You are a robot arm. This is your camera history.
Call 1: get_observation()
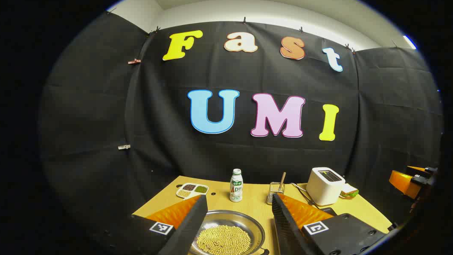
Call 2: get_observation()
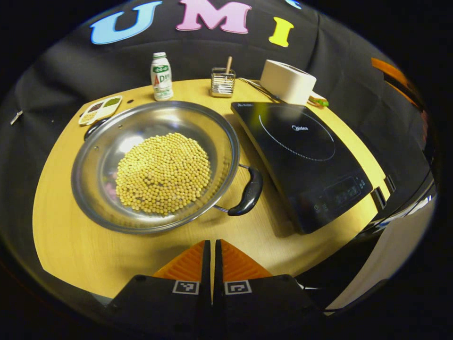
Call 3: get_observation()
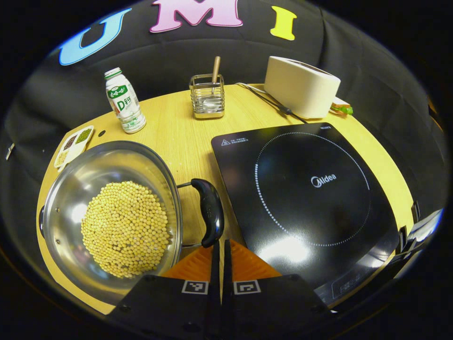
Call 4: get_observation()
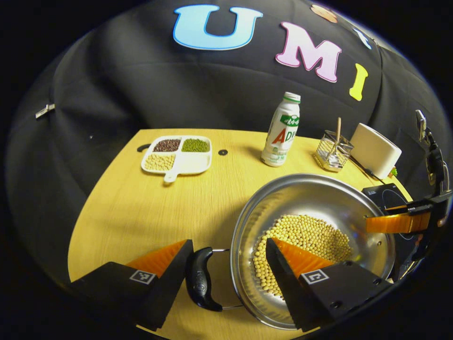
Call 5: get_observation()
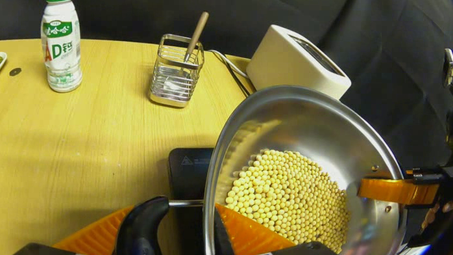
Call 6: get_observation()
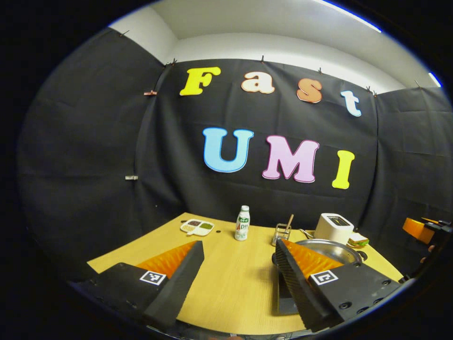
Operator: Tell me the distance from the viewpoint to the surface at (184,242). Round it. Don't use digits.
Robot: sixty centimetres
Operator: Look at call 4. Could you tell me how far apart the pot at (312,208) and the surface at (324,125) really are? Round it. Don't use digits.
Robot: sixty-four centimetres
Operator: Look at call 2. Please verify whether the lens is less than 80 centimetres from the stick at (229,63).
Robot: yep
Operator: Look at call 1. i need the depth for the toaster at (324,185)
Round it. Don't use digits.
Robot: forty-five centimetres
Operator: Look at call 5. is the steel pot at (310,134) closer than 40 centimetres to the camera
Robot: yep
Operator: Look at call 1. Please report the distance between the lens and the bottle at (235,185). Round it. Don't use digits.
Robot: fifty-nine centimetres
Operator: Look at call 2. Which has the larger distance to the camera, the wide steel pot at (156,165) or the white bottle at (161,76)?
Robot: the white bottle
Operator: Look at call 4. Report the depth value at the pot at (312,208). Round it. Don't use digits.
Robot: twenty-four centimetres
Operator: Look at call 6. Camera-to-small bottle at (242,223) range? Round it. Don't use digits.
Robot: sixty-seven centimetres
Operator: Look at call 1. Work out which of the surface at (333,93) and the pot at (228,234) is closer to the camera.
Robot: the pot at (228,234)
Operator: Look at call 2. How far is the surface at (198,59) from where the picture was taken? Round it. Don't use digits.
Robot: fifty-four centimetres
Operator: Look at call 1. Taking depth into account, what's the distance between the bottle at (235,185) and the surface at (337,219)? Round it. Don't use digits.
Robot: fifty-nine centimetres
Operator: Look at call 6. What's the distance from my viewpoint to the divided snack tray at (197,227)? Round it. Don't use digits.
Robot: seventy-five centimetres
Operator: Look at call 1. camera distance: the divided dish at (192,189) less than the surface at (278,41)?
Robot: yep
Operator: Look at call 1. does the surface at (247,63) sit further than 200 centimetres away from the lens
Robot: nope
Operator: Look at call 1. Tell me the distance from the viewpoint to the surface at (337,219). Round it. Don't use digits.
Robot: five centimetres
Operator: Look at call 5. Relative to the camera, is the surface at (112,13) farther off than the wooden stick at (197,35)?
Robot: yep
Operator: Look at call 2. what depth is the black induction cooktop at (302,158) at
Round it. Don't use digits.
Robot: twenty-six centimetres
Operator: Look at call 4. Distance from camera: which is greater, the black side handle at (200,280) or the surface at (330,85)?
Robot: the surface at (330,85)
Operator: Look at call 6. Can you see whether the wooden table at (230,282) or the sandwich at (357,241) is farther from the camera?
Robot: the sandwich
